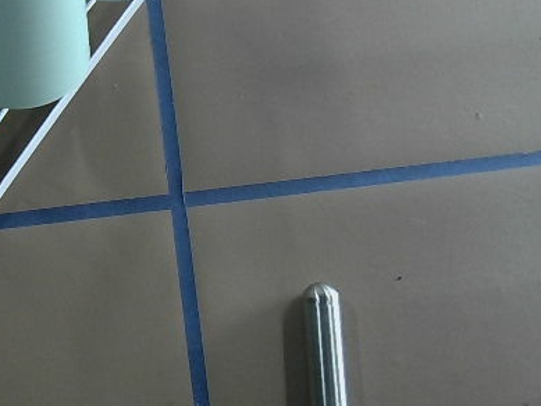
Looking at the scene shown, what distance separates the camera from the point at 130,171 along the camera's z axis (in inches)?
16.00

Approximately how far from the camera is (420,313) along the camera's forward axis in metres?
0.426

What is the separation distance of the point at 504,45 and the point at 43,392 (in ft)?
1.235

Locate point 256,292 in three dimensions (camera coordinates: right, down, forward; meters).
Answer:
(-0.009, 0.057, 0.411)

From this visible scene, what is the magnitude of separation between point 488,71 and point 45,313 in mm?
331

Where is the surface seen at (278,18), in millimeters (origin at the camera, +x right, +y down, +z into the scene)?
(5, -122, 432)

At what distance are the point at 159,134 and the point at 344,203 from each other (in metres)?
0.128

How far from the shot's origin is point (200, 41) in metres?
0.422

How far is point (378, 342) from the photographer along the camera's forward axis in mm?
420

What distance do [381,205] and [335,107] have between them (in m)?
0.070

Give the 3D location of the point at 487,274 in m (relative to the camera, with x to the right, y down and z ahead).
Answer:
(0.140, 0.047, 0.435)

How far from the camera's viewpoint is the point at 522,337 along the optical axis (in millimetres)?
434

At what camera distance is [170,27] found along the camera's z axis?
42.0 cm

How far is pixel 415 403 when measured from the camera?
1.375 feet

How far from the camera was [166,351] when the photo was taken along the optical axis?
0.398m

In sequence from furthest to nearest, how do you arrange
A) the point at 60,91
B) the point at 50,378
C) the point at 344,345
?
the point at 344,345
the point at 50,378
the point at 60,91

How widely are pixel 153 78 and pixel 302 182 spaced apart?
0.387 feet

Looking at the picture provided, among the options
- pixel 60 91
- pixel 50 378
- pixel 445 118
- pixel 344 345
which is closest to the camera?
pixel 60 91

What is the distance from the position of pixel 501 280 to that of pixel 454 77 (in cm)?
13.8

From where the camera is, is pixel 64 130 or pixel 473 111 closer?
pixel 64 130

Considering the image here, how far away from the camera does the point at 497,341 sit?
431 millimetres

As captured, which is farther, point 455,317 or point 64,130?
point 455,317
